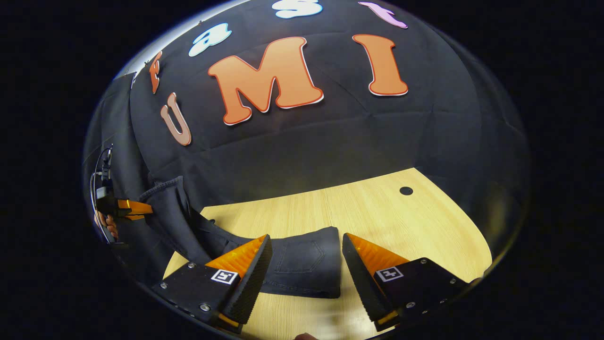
Input: Which is the far one, the wooden table at (378, 208) or the surface at (264, 161)?
Output: the surface at (264, 161)
Input: What distance separates the surface at (242, 223) from the camera?
Output: 53.2 centimetres
Input: What's the camera depth reading for the surface at (363, 116)?
Output: 43.6 centimetres
